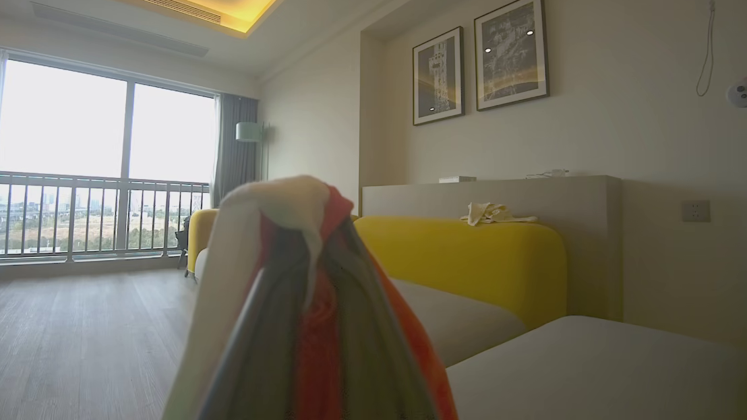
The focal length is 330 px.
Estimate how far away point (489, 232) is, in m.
1.315
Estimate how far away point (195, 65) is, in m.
3.401
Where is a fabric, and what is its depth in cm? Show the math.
Location: (234, 107)
Opposite edges: (217, 150), (255, 152)
Size in pixels = sqrt((255 - 217)**2 + (152 - 150)**2) = 38 px
Physical size ~ 40.8 cm
Distance from the camera = focal length * physical size / size in pixels = 330 * 40.8 / 38 = 354.3 cm
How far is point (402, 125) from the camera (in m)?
2.444
